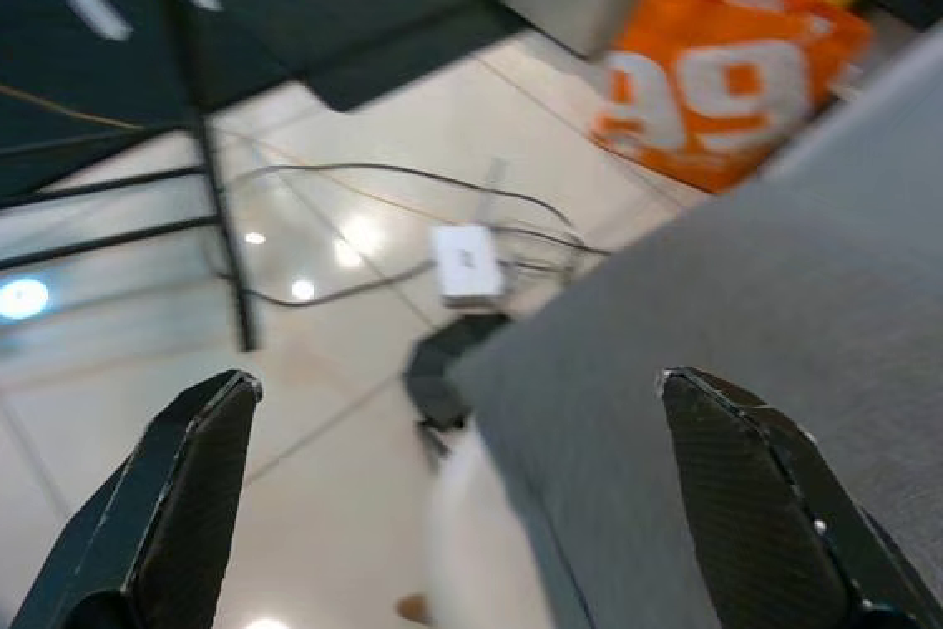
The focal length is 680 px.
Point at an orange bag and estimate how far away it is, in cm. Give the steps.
Position in the image: (728, 60)
Opposite edges: (623, 35), (808, 115)
Span in pixels = sqrt((808 - 623)^2 + (115 - 35)^2) = 202 px
Physical span: about 31.1 cm
Depth = focal length * physical span / span in pixels = 680 * 31.1 / 202 = 104.7 cm
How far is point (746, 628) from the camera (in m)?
0.08
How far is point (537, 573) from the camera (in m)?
0.42
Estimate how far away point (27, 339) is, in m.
0.91
